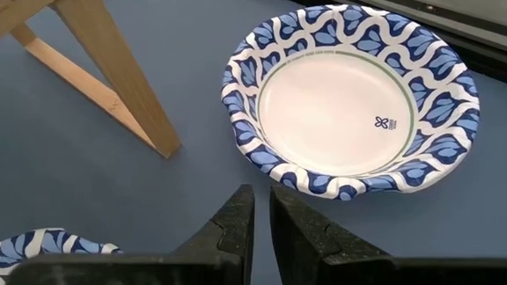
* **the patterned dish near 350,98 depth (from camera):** 10.1 inches
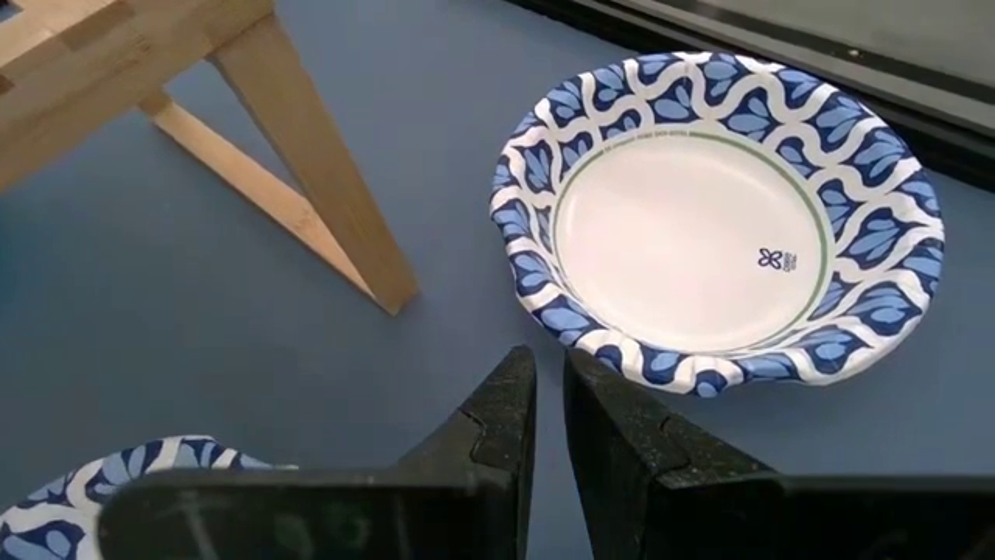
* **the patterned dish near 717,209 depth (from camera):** 10.2 inches
